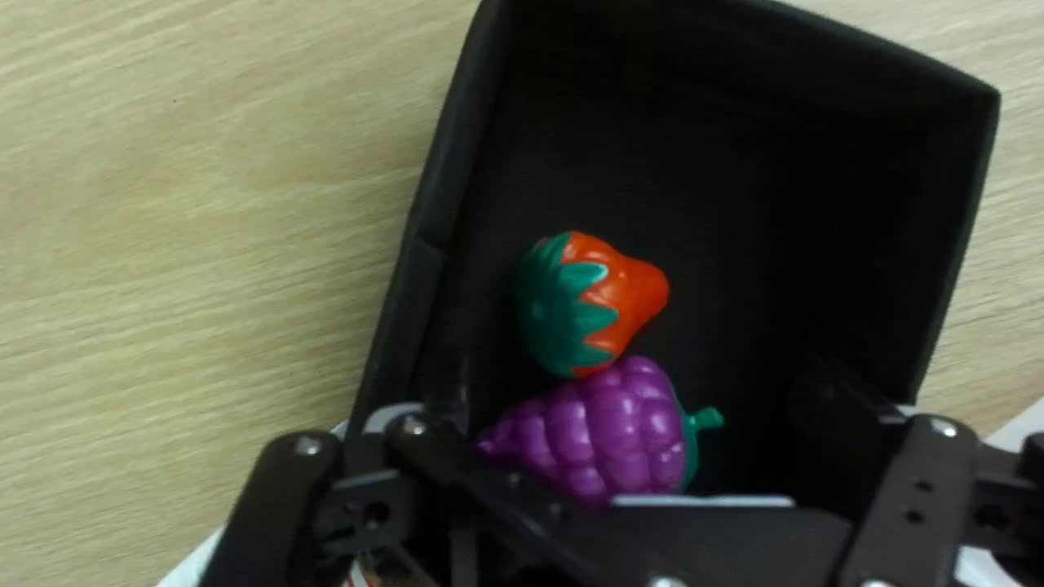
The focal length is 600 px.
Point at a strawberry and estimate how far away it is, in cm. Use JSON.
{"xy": [599, 302], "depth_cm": 16.5}
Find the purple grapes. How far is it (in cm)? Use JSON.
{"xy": [611, 425], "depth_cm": 16.3}
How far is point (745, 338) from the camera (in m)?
0.217
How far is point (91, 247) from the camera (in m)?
0.214
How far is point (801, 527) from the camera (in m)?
0.091
